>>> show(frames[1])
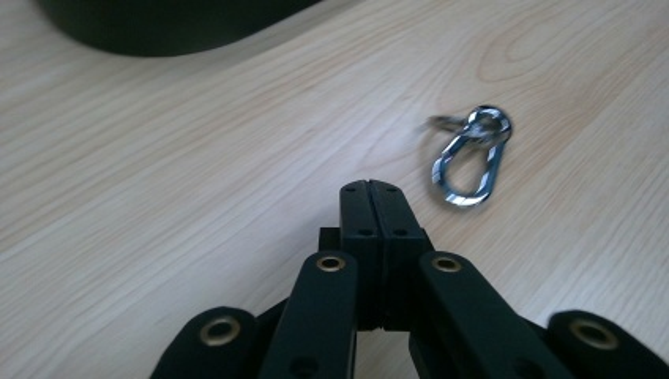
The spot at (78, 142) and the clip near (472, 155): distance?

Approximately 6.3in.

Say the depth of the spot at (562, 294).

Somewhere near 4.4in.

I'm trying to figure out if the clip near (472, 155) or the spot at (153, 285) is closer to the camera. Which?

Closer: the spot at (153, 285)

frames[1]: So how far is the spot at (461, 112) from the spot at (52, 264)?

Close to 6.5in.

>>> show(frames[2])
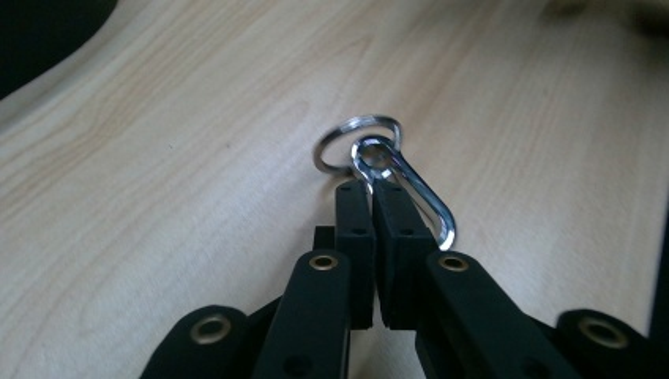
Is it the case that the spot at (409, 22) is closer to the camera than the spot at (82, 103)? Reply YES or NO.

NO.

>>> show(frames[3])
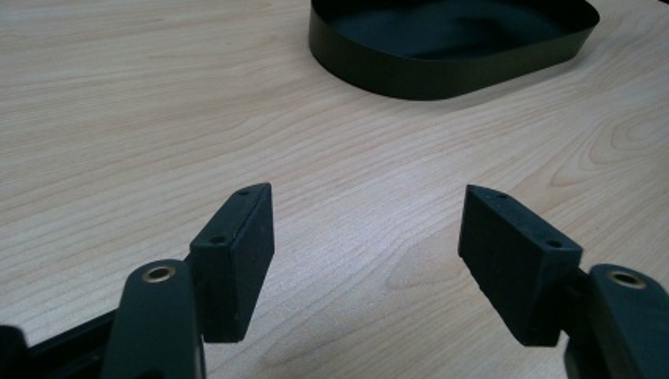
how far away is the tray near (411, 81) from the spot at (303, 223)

Somewhere around 5.2in.

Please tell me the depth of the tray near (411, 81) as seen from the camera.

9.2in from the camera.

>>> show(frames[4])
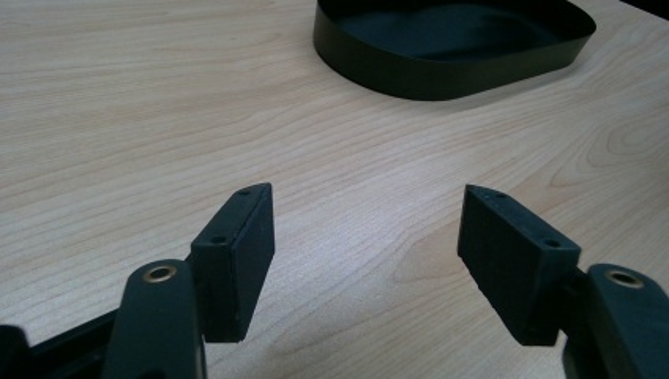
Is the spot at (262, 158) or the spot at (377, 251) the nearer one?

Should be the spot at (377, 251).

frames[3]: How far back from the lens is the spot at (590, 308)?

Somewhere near 2.4in.

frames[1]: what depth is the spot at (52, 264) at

About 4.5in.

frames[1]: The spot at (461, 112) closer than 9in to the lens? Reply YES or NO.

YES.

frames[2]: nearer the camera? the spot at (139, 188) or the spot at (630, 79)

The spot at (139, 188) is closer.

